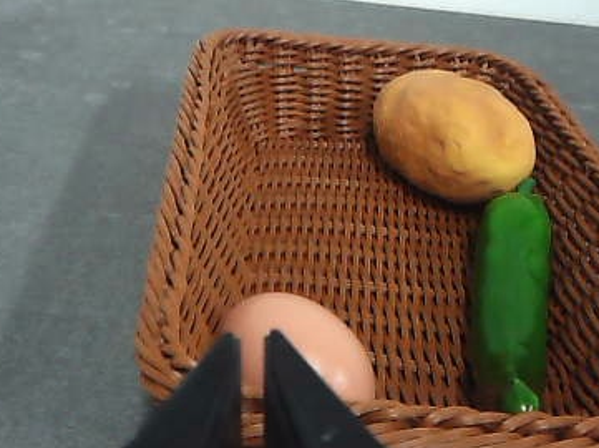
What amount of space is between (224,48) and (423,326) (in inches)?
7.68

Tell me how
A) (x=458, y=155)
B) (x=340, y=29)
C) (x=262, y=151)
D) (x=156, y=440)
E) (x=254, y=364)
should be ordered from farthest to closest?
(x=340, y=29), (x=262, y=151), (x=458, y=155), (x=254, y=364), (x=156, y=440)

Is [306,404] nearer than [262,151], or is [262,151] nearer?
[306,404]

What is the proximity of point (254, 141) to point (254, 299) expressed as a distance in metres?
0.176

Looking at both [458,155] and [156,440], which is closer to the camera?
[156,440]

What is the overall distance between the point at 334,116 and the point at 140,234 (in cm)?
14.5

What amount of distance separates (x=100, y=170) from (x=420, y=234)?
0.578 ft

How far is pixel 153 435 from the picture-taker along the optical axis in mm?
90

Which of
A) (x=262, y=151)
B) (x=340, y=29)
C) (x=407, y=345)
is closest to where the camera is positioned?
(x=407, y=345)

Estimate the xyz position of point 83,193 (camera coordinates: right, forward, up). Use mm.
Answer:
(-113, 389, 16)

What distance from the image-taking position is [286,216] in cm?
37.7

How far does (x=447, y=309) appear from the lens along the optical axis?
1.087 feet

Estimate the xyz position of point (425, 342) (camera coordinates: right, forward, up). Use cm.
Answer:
(5.1, 31.6, -4.8)

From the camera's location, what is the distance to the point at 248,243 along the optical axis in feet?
1.153

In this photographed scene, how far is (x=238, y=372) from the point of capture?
11.3 centimetres

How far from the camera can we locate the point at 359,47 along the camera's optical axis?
1.442 ft

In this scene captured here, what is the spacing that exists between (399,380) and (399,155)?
13.7 cm

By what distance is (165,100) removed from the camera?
495mm

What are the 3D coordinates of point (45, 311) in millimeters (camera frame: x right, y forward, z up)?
(-106, 312, -36)

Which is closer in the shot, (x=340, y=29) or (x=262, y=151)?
(x=262, y=151)

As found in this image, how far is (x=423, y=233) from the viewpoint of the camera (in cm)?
37.8

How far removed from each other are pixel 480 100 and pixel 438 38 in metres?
0.313

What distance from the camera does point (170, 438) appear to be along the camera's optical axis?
89 millimetres
